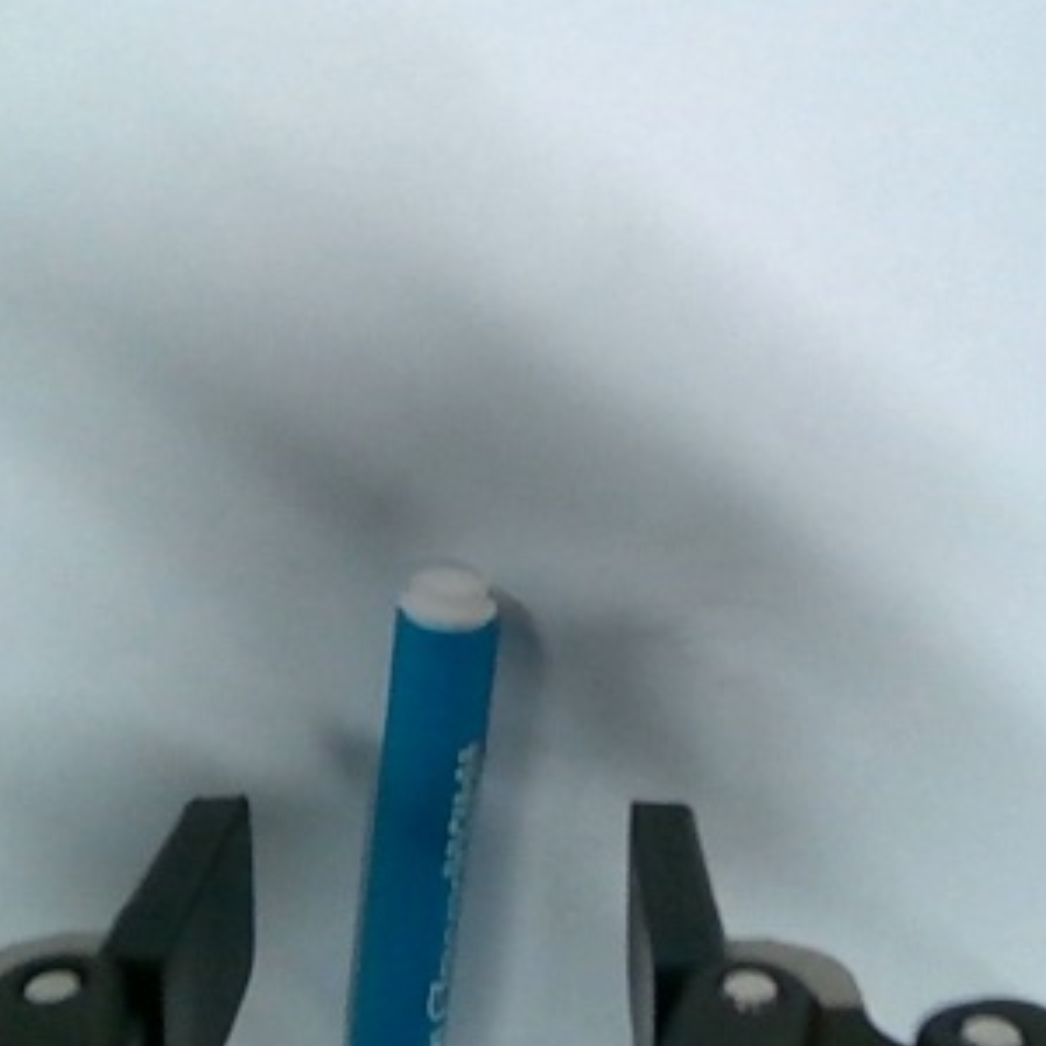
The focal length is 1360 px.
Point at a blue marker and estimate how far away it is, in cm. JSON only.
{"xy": [446, 613], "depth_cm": 20.6}
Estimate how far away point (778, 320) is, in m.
0.21
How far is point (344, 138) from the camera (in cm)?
20.7
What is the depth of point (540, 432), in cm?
21.3
